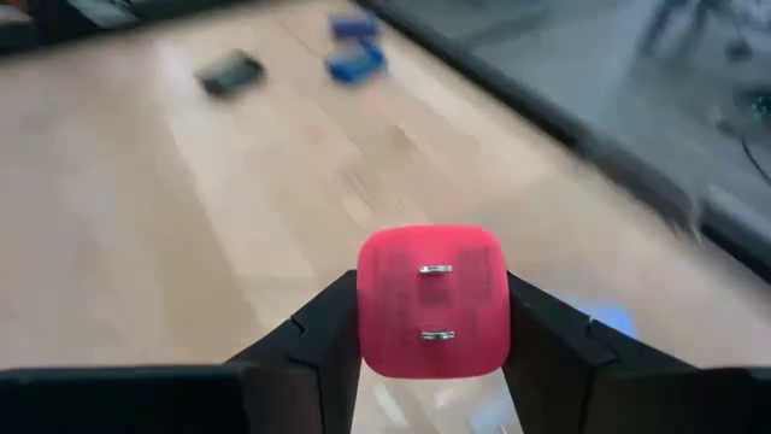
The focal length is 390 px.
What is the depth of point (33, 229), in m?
0.285
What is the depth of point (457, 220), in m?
0.299
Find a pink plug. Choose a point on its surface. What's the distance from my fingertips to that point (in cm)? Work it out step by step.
Where the fingertips would meet: at (424, 284), depth ~ 10.9 cm
Pink plug: at (433, 300), depth ~ 8.7 cm
Forward = object depth - fingertip depth = 8.7 - 10.9 = -2.2 cm
Right of the fingertips ~ 0.0 cm
Down from the fingertips ~ 0.0 cm
Distance = sqrt(forward**2 + right**2 + down**2) = sqrt((-2.2)**2 + 0.0**2 + 0.0**2) = 2.2 cm
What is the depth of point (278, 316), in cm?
24.5
